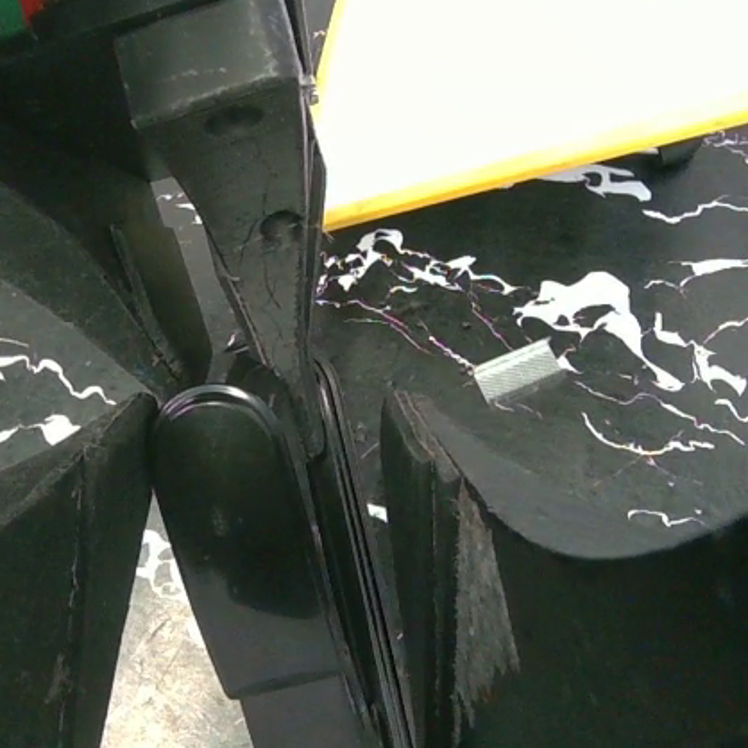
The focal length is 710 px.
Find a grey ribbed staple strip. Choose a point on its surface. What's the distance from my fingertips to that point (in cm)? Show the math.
Where the fingertips would meet: at (270, 404), depth ≈ 14.9 cm
Grey ribbed staple strip: at (532, 364), depth ≈ 24.2 cm
Forward = object depth − fingertip depth = 24.2 − 14.9 = 9.3 cm
Right of the fingertips ≈ 8.5 cm
Down from the fingertips ≈ -0.3 cm
Distance = √(forward² + right² + down²) = √(9.3² + 8.5² + (-0.3)²) = 12.6 cm
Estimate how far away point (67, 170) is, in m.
0.12
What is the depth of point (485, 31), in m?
0.20
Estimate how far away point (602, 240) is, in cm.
25.6
